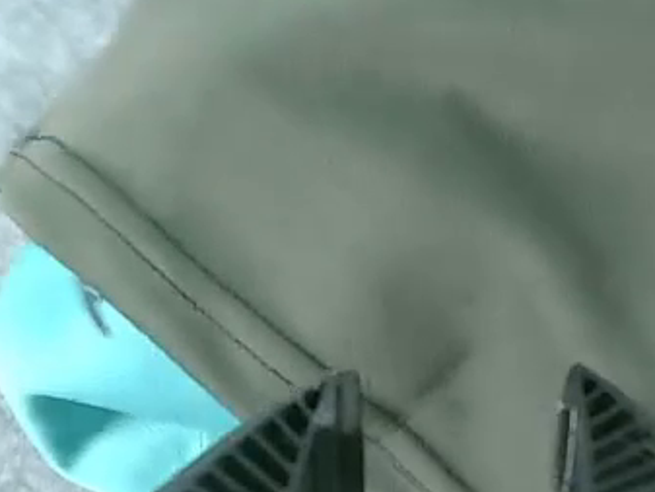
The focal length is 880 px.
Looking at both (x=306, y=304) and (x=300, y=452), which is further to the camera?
(x=306, y=304)

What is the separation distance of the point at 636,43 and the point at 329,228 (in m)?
0.084

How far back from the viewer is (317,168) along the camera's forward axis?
20.5cm

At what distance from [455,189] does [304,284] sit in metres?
0.040

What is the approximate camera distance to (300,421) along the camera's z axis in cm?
12.4

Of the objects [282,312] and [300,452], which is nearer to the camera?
[300,452]

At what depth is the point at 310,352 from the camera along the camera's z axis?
0.648ft

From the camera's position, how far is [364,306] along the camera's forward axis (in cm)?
19.7

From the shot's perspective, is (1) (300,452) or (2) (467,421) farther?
(2) (467,421)

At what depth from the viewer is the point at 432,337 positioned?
0.197 m

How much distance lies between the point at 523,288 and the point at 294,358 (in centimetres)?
5.3

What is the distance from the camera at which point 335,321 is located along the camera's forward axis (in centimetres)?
19.7

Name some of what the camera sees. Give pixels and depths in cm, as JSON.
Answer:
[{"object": "olive shirt", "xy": [475, 109], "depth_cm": 20.5}]

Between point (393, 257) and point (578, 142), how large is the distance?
0.050 metres

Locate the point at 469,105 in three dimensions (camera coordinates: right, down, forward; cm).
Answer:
(3.3, -3.3, 20.5)

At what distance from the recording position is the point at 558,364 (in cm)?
19.0

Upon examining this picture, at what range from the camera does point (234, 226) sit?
20.6 centimetres

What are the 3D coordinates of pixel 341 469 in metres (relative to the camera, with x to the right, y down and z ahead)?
(0.002, 0.031, 0.123)
